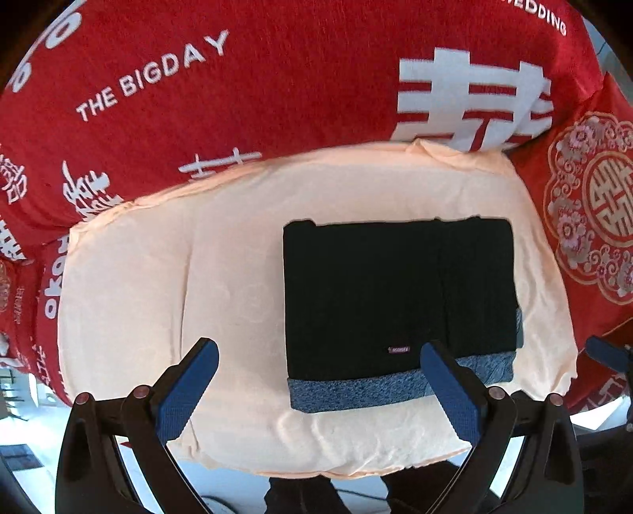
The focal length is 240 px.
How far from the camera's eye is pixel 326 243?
313 mm

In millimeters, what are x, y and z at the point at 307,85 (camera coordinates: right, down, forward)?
(-19, -273, 285)

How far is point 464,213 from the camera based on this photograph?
33.9 cm

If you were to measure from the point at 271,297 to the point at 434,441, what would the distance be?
0.338 meters

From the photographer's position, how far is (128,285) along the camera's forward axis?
14.67 inches

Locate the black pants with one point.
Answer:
(396, 293)

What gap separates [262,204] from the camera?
38.6cm

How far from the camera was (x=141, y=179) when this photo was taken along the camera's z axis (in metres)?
0.391

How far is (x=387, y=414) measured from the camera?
0.284 metres

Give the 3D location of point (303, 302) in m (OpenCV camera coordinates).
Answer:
(-0.020, 0.040, 0.296)

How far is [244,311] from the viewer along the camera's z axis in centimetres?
34.5

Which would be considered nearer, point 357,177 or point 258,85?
point 258,85

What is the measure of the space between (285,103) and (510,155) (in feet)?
1.510

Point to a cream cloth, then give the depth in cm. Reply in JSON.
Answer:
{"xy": [222, 277], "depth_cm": 36.3}

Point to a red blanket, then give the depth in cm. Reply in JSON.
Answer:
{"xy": [237, 79], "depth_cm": 25.8}

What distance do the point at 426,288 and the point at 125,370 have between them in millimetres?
540

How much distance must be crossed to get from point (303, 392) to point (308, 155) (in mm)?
368

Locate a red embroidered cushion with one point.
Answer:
(594, 214)

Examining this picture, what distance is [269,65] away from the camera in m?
0.245
